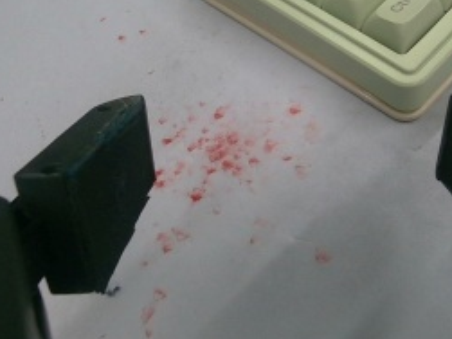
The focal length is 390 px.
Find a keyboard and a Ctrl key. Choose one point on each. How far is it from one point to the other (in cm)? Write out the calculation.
Keyboard: pixel (386, 2), depth ≈ 13.2 cm
Ctrl key: pixel (409, 13), depth ≈ 12.6 cm
Gap across the image ≈ 0.8 cm
Depth gap = 13.2 - 12.6 = 0.6 cm
Straight-line distance = √(gap across the image² + depth gap²) = √(0.8² + 0.6²) = 1.0 cm
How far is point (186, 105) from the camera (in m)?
0.171
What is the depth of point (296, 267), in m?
0.126
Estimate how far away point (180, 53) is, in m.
0.188
